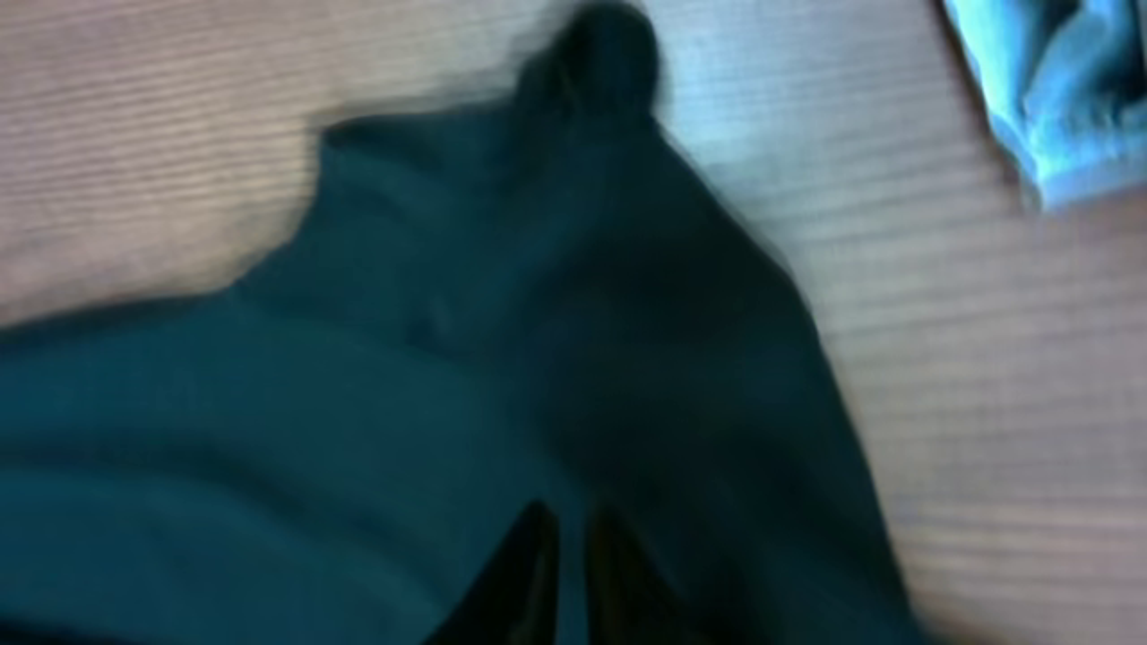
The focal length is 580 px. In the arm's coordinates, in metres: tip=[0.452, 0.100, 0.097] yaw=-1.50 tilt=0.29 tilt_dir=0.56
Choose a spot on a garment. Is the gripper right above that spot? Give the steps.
Garment: at (520, 332)
Where the gripper would land: (612, 376)
Gap right in the picture ~ -0.030 m
Gap up in the picture ~ 0.013 m
Picture right, in the arm's axes = (cos(yaw), sin(yaw)) = (cos(-1.50), sin(-1.50)) = (0.071, -0.997)
Picture up, in the arm's axes = (-sin(yaw), cos(yaw)) = (0.997, 0.071)
Move = gap right * picture right + gap up * picture up = -0.030 * (0.071, -0.997) + 0.013 * (0.997, 0.071) = (0.011, 0.031) m
Target = tip + move = (0.452, 0.100) + (0.011, 0.031) = (0.463, 0.131) m
Length of the move = sqrt(0.011**2 + 0.031**2) = 0.033 m
Lined up (within 0.02 m)? 0.033 >= 0.02, so no
